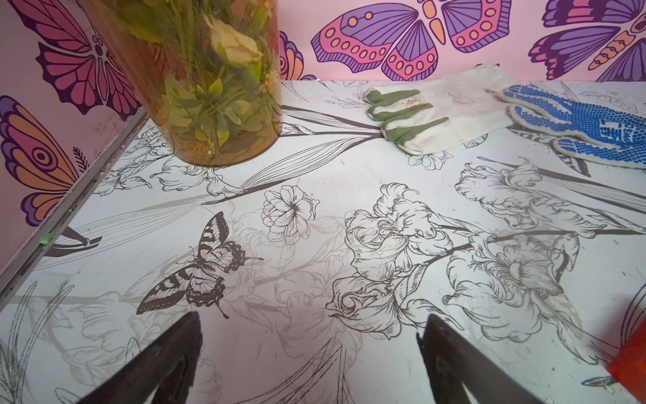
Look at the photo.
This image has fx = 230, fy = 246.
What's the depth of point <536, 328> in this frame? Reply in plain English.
Point <536, 328> appears at a camera distance of 15.6 centimeters.
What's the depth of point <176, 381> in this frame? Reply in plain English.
Point <176, 381> appears at a camera distance of 8.0 centimeters.
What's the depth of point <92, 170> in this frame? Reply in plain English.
Point <92, 170> appears at a camera distance of 31.1 centimeters.
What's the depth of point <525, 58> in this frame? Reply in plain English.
Point <525, 58> appears at a camera distance of 37.4 centimeters.
